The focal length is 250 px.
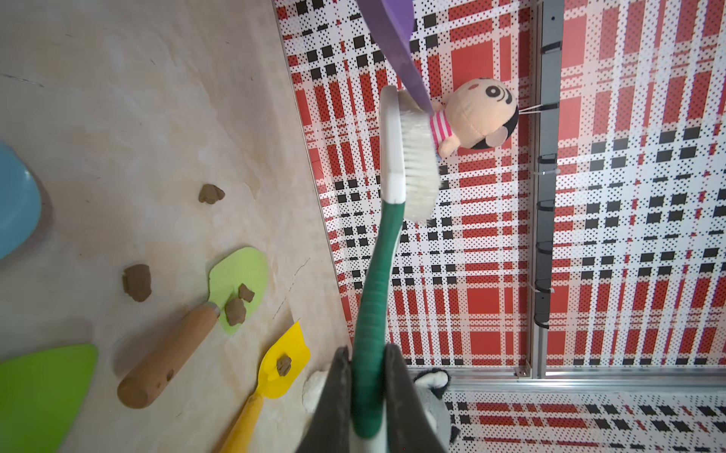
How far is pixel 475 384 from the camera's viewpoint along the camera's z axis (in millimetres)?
649

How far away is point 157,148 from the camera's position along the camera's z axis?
22.0 centimetres

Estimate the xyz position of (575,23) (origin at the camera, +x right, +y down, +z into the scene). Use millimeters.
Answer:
(346, -308, 418)

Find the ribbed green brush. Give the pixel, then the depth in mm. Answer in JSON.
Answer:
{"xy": [377, 275], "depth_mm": 98}

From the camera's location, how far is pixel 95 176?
175 millimetres

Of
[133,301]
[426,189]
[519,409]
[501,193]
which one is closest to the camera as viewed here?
[426,189]

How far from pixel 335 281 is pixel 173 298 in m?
0.399

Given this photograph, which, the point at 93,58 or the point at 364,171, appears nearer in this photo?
the point at 93,58

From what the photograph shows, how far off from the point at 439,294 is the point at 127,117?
0.623m

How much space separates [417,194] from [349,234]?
52.2cm

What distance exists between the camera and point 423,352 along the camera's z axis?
68.9 centimetres

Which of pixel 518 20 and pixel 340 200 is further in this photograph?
pixel 340 200

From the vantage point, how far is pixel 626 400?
1.854 ft

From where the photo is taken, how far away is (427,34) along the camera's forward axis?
471 mm

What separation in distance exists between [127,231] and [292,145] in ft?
1.021

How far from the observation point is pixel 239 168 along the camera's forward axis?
12.54 inches

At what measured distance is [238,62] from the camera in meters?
0.337

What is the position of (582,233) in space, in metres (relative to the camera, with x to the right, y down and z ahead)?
(0.444, 0.021, 0.519)
